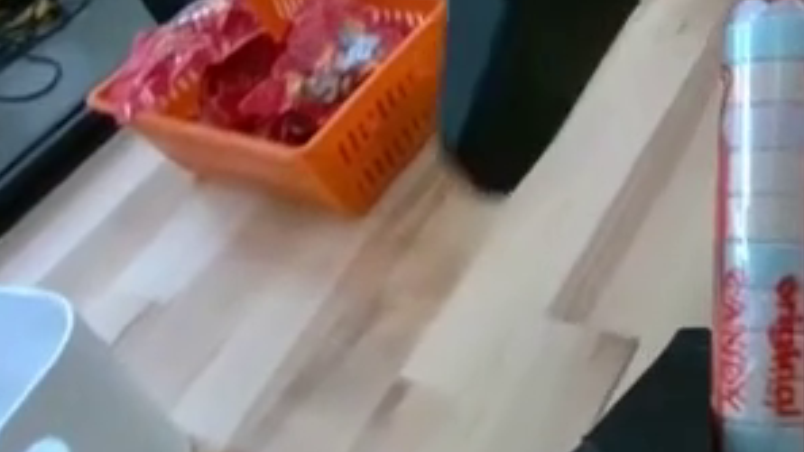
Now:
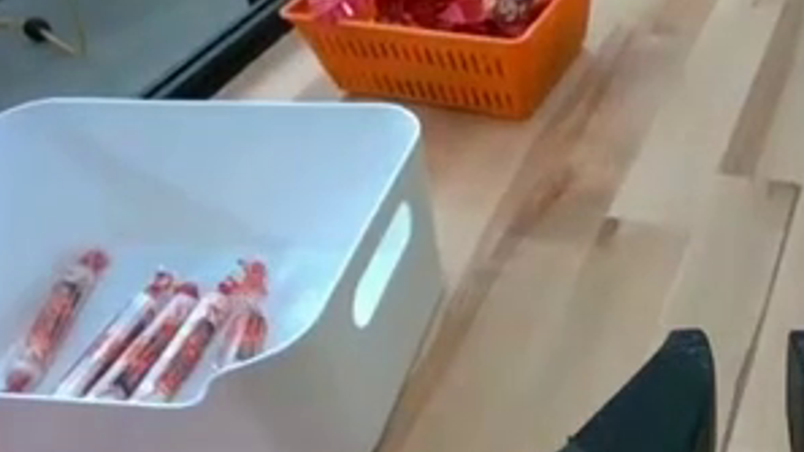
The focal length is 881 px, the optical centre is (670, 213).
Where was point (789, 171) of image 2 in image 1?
[630, 318]
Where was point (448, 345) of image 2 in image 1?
out of view
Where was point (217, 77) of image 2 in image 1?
[78, 150]
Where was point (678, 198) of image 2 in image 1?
[485, 355]
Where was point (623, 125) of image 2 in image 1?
[462, 231]
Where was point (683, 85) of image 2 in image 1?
[551, 166]
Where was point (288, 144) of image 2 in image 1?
out of view
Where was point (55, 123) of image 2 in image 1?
out of view
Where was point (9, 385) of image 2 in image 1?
out of view
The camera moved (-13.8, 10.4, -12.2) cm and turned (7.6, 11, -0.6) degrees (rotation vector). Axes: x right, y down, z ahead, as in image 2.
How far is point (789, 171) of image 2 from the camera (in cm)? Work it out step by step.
In image 1: (630, 318)
Lens distortion: small
With the camera's turn undone = (630, 318) rotated by (-7.6, -11, 0.6) degrees = (452, 443)
Parallax in x = 452 − 789 = -337 px
Pixels from centre = 452 − 670 = -218 px
Depth = (focal length × move right − pixels from centre × move ahead) / parallax = (881 × (-13.8) − (-218) × (-12.2)) / (-337) = (-12157.8 − 2659.6) / (-337) = -14817.4 / (-337) = 44.0 cm
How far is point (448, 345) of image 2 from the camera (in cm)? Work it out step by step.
In image 1: out of view, so can't triangulate
Depth by eye ≈ 36.8 cm
